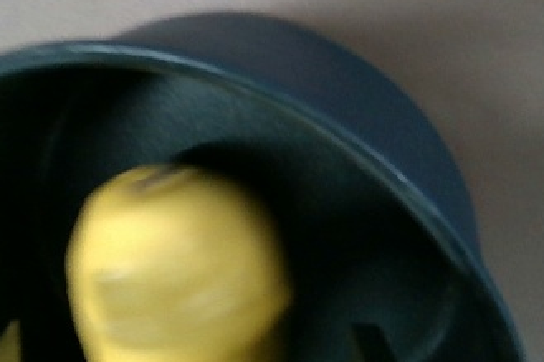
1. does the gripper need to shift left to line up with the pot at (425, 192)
Nope
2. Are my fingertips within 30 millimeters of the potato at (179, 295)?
Yep
